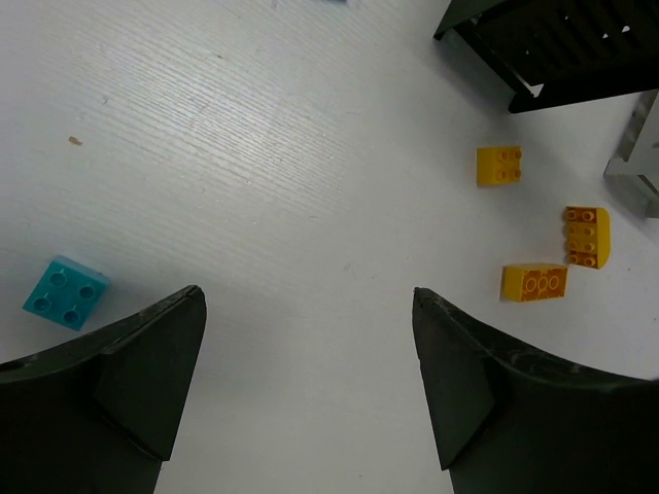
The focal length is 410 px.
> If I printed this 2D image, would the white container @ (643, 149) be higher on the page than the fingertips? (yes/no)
Yes
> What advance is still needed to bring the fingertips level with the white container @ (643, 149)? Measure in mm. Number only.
257
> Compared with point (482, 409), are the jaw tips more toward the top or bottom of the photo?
Top
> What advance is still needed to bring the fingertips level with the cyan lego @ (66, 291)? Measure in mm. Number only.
42
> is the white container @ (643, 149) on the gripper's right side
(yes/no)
Yes
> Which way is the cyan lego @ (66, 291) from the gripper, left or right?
left
